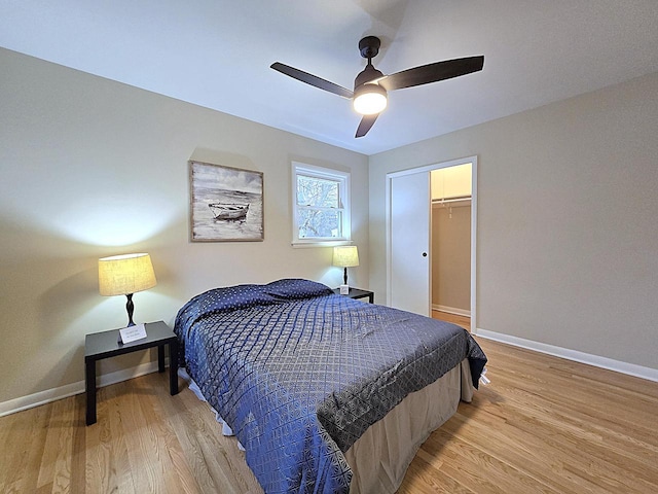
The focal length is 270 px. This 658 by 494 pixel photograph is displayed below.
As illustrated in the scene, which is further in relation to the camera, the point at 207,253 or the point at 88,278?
the point at 207,253

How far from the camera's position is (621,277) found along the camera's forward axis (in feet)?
7.88

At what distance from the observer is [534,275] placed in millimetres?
2871

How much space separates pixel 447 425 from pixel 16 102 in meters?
3.70

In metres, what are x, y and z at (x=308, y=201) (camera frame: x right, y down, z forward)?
(-0.27, -0.63, 3.68)

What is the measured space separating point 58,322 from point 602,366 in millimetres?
4649

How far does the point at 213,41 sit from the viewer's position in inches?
72.2

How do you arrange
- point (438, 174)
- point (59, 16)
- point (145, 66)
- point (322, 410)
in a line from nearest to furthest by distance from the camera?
point (322, 410)
point (59, 16)
point (145, 66)
point (438, 174)

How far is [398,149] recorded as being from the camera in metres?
4.03

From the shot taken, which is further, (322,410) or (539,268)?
(539,268)

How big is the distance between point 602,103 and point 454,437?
122 inches

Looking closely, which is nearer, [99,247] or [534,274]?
[99,247]

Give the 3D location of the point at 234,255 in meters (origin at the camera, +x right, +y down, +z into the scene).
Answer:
(-1.03, 0.10, 2.96)

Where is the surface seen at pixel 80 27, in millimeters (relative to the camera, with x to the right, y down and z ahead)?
(-1582, -1398, 1717)

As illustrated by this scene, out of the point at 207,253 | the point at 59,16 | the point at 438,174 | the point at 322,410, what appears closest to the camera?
the point at 322,410

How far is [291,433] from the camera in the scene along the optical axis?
1095 millimetres

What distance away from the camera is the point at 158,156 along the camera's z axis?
2.48 meters

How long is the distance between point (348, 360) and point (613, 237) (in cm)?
273

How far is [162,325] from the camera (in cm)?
232

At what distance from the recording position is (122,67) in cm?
210

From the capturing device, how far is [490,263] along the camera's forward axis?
3178mm

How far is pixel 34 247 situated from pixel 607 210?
4.72 meters

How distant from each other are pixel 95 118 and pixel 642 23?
389 centimetres
